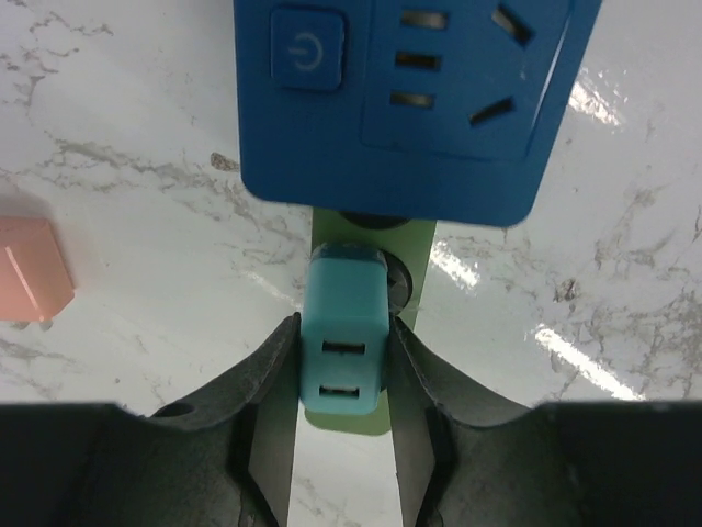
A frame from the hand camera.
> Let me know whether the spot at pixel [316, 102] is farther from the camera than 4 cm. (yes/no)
Yes.
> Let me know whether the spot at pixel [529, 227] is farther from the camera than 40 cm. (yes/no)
No.
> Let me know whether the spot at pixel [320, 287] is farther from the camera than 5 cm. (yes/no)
Yes.
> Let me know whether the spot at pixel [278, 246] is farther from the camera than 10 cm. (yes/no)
Yes.
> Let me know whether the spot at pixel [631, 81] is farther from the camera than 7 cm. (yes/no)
Yes.
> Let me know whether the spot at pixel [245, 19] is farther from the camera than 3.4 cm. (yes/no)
Yes.
